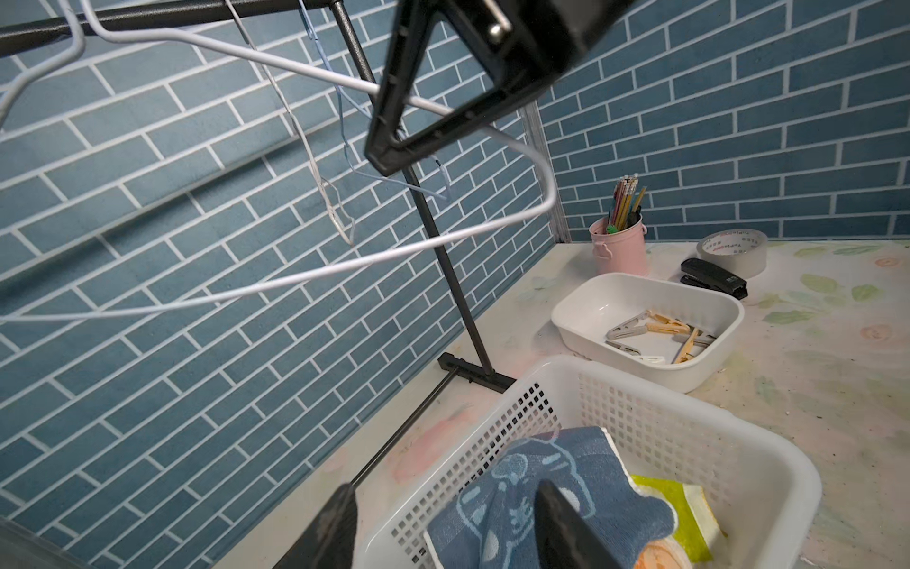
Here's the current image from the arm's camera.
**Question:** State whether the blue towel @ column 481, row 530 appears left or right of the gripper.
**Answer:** right

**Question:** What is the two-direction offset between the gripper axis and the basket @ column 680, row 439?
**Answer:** 233mm to the right, 164mm down

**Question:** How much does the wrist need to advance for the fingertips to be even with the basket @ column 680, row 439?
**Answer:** 161mm

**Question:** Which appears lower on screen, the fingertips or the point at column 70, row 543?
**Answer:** the point at column 70, row 543

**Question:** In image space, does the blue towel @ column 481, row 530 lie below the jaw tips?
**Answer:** yes

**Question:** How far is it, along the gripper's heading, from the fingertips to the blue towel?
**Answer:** 121mm

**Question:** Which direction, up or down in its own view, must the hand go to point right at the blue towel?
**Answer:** down

